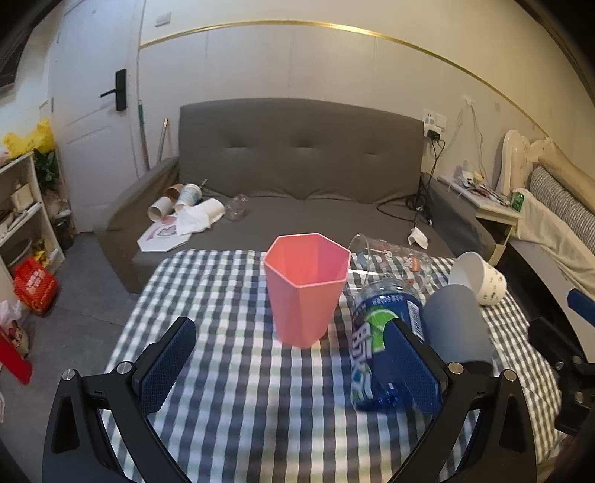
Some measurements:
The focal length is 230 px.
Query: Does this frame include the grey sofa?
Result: yes
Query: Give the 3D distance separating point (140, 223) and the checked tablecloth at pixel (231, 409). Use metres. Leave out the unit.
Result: 0.792
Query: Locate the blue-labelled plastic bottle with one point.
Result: (370, 347)
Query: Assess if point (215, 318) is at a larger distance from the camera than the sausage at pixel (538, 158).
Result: no sausage visible
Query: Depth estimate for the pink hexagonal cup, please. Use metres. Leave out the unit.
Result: 0.149
